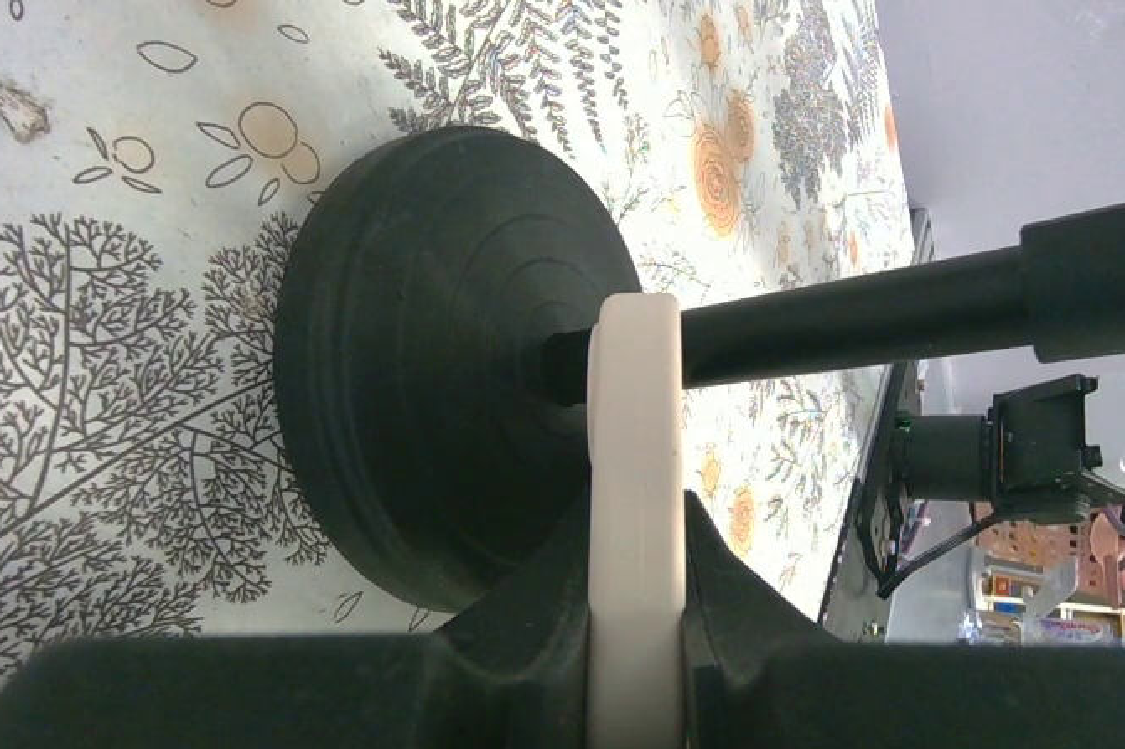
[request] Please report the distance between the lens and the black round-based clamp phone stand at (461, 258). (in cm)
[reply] Looks like 14.5 centimetres.
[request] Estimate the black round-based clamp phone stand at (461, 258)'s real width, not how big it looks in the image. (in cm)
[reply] Around 5.6 centimetres across.
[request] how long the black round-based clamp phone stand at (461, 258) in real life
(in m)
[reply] around 0.098 metres
